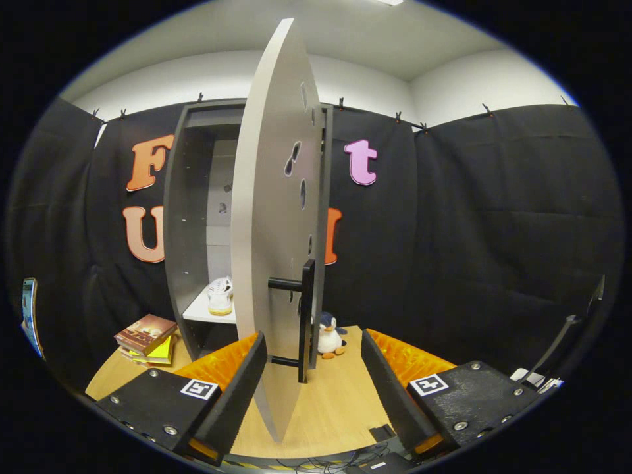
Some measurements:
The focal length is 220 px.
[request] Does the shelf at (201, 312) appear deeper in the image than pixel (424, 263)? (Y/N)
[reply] N
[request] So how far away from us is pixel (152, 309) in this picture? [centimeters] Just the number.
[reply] 76.5
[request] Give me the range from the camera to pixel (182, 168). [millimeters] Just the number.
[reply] 444
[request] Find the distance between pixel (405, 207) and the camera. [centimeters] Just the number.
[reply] 107.0
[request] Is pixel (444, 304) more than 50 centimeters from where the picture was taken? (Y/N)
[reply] Y
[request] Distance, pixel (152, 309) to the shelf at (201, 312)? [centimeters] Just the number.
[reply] 60.5
